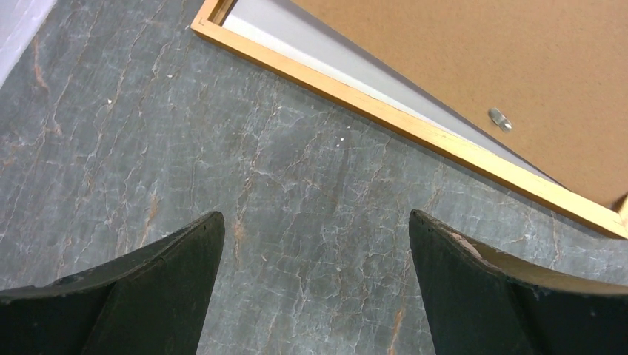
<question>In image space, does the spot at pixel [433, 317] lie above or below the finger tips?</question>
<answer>The spot at pixel [433, 317] appears below the finger tips in the photo.</answer>
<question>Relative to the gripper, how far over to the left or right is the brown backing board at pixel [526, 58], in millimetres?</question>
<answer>Probably 183 millimetres to the right.</answer>
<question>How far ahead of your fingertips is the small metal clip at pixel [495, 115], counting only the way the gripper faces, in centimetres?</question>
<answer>About 13.6 centimetres.</answer>
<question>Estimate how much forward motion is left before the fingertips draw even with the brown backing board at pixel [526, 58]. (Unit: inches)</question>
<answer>Estimated 6.8 inches.</answer>
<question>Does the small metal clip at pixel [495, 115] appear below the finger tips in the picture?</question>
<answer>No.</answer>
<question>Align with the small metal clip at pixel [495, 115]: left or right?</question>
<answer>right</answer>
